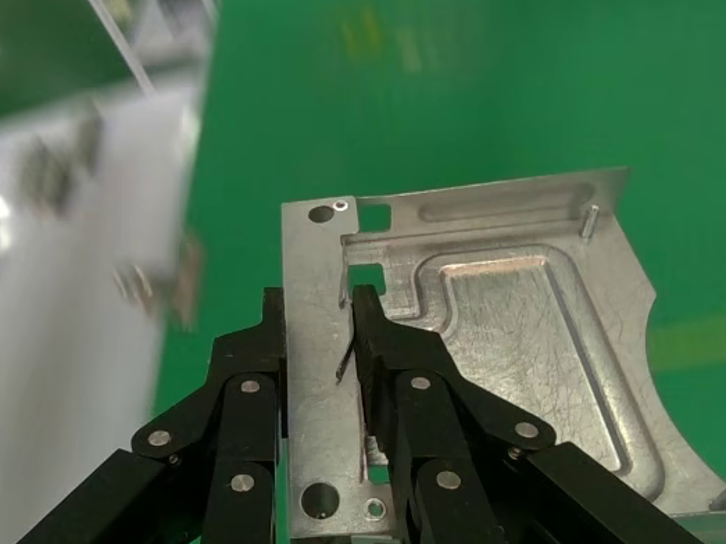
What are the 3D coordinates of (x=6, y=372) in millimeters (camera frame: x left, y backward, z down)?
(353, -552, 100)

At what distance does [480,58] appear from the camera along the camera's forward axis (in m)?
0.47

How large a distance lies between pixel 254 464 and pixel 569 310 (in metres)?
0.13

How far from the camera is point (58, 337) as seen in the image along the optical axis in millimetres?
559

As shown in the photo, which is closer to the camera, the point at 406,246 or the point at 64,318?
the point at 406,246

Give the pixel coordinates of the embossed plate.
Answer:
[510,315]

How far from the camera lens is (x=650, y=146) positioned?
0.40 metres

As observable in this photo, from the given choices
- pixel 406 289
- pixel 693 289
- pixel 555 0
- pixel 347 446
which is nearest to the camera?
pixel 347 446

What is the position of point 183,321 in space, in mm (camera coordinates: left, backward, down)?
(123, -400, 34)

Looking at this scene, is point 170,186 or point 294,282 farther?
point 170,186

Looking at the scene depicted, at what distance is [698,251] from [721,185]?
1.89 inches

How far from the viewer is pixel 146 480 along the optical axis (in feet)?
0.30

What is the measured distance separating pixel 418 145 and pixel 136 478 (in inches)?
14.76

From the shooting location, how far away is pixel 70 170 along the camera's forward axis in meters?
0.69

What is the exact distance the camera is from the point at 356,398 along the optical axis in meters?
0.15

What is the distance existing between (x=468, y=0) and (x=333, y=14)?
0.380 feet

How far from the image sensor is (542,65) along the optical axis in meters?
0.45

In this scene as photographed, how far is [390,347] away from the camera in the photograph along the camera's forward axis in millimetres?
138
